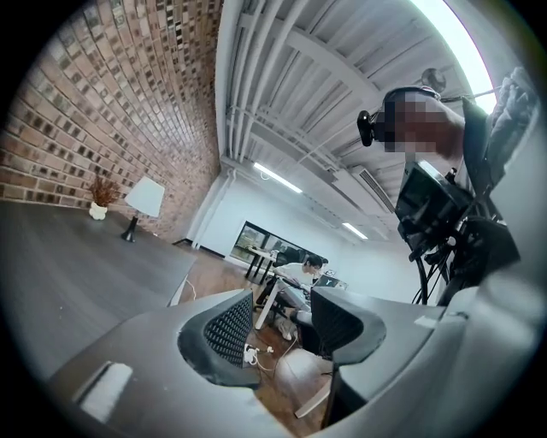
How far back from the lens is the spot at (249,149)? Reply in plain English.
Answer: Estimated at 2.96 m.
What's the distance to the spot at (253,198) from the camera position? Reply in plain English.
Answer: It's 3.74 m away.
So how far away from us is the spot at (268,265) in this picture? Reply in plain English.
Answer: It's about 3.08 m away.
